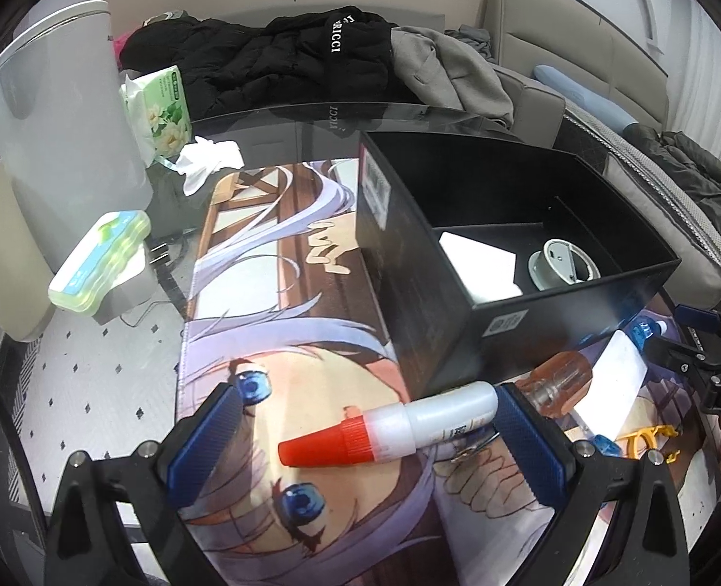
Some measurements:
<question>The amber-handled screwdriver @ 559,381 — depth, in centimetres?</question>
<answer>10.7 centimetres</answer>
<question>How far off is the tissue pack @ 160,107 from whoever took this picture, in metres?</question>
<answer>0.235 metres</answer>
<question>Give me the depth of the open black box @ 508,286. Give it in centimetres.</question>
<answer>13.3 centimetres</answer>
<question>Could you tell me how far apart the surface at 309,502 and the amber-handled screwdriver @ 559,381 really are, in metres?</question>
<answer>0.119 metres</answer>
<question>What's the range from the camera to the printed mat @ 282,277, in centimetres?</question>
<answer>16.9 centimetres</answer>
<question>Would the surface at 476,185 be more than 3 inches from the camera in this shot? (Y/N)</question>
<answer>Y</answer>
